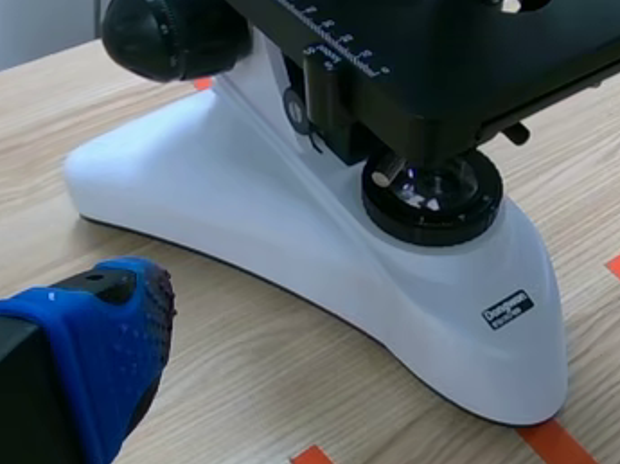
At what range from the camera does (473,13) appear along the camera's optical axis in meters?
0.229

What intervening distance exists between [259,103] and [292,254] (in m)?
0.074

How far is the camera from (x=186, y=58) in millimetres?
307

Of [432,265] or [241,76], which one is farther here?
[241,76]

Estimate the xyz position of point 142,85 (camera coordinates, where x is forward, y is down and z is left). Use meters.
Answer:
(0.525, -0.103, 0.117)

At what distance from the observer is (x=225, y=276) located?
0.396m

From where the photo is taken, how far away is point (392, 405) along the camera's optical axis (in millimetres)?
336

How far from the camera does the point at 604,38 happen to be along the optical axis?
21.8cm

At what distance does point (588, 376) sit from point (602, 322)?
37 millimetres

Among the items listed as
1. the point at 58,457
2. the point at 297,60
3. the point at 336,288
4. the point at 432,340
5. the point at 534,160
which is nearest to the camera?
the point at 58,457

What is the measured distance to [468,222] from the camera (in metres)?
0.306

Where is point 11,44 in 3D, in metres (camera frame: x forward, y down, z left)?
(1.417, -0.351, 0.558)

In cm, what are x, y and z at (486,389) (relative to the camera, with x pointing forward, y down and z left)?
(30.4, 7.0, -7.8)

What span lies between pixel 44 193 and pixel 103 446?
1.233ft

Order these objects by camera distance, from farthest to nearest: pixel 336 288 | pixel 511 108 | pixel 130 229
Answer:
pixel 130 229 → pixel 336 288 → pixel 511 108

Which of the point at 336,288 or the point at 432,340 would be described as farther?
the point at 336,288

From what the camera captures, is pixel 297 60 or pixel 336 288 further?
pixel 336 288

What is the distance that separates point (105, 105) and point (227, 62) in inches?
8.43

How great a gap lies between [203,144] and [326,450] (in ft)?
0.565

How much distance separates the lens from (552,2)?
232 mm

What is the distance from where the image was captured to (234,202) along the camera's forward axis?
36.3 cm

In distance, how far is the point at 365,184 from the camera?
1.055 ft

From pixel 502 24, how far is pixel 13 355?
187mm
